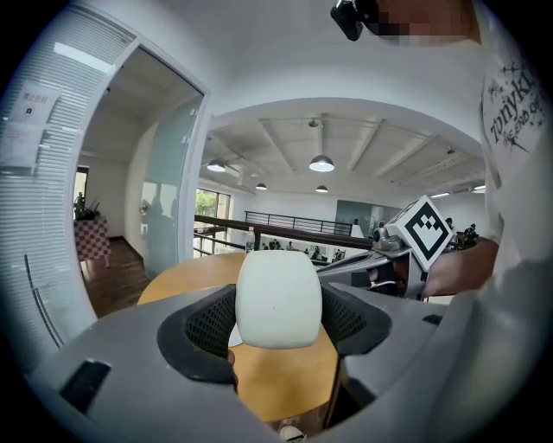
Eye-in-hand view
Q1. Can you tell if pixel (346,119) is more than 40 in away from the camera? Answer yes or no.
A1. Yes

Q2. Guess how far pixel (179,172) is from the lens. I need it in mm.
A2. 1046

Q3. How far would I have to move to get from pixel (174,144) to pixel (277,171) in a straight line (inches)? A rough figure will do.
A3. 240

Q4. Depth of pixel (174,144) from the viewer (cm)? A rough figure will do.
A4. 108

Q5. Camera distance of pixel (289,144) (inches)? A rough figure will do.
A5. 166

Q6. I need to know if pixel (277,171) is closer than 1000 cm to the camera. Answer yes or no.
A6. Yes

